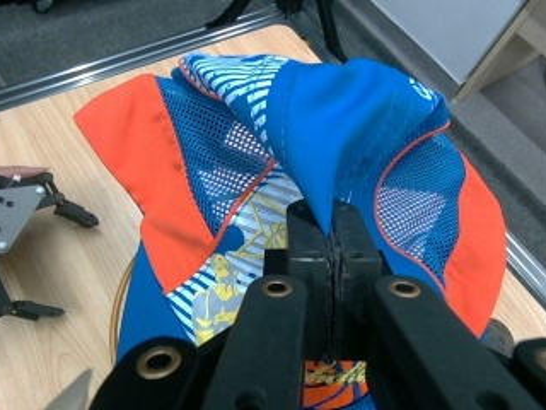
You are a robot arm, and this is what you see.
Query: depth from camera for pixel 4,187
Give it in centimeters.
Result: 30.3cm
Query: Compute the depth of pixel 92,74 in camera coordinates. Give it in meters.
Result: 1.242m
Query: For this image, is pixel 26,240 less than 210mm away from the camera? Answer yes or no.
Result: no
